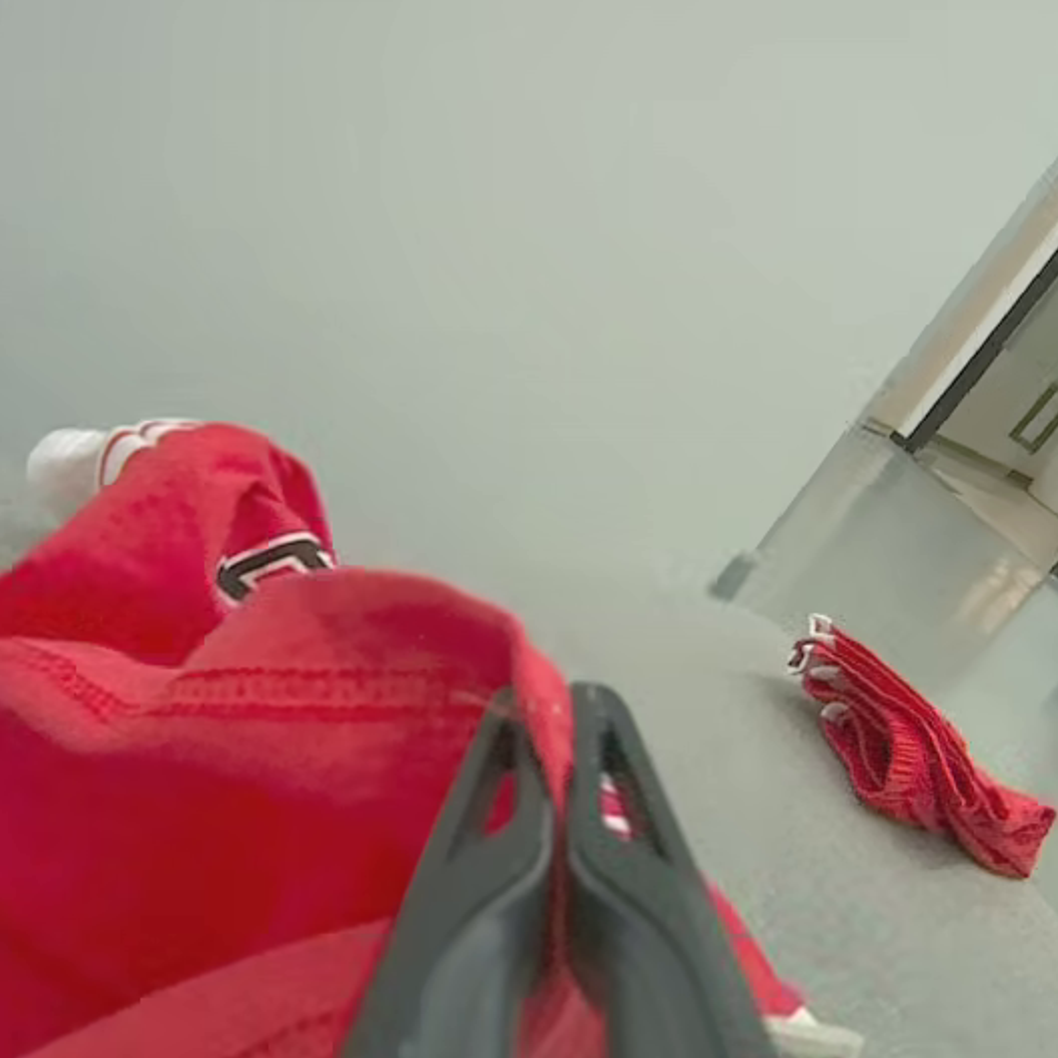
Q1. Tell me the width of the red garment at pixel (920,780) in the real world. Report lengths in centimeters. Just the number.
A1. 6

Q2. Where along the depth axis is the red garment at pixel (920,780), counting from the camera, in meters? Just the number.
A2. 0.52

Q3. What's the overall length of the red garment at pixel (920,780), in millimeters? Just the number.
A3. 185

